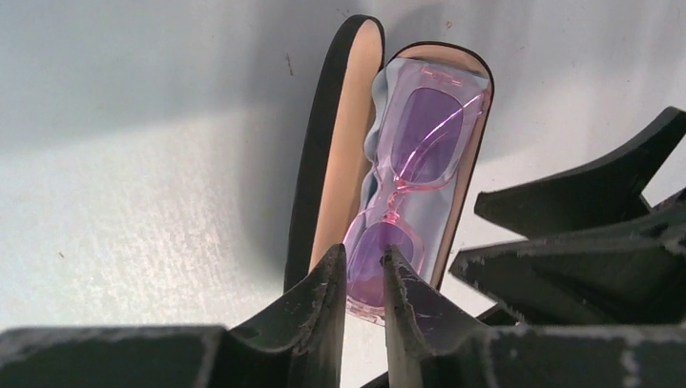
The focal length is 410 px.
1. Tell me if the spot at column 30, row 205 is nearer to the camera than 90 mm.
No
2. I'd like the distance from the camera to the spot at column 387, row 237. (in mm) Reply in plain English.
Maybe 228 mm.
3. is the camera less than 140 mm away from the spot at column 598, row 46
No
4. Which is nearer to us in this shot, the spot at column 630, row 312 or the spot at column 364, row 308? Reply in plain English.
The spot at column 630, row 312, by the look of it.
